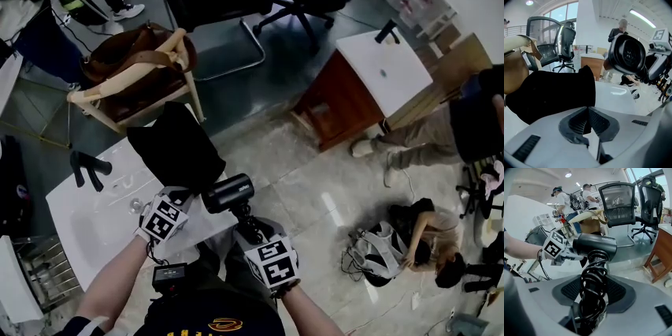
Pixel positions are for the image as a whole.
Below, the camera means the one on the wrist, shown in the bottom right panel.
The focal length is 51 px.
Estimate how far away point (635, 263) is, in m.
0.66
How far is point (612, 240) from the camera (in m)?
0.12
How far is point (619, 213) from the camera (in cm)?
63.6
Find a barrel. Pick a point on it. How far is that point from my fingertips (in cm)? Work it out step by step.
Where the fingertips would meet: at (590, 273), depth ≈ 10.7 cm
Barrel: at (595, 246), depth ≈ 12.0 cm
Forward = object depth - fingertip depth = 12.0 - 10.7 = 1.3 cm
Right of the fingertips ≈ 1.2 cm
Down from the fingertips ≈ -6.1 cm
Straight-line distance = sqrt(forward^2 + right^2 + down^2) = sqrt(1.3^2 + 1.2^2 + (-6.1)^2) = 6.4 cm
